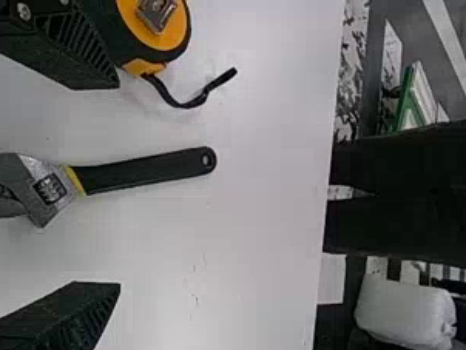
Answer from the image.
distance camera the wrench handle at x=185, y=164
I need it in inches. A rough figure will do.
11 in
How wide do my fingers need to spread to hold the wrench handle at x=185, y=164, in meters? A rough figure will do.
0.02 m
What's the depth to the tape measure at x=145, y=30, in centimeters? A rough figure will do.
23 cm
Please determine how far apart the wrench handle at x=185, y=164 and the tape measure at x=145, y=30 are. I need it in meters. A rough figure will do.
0.11 m
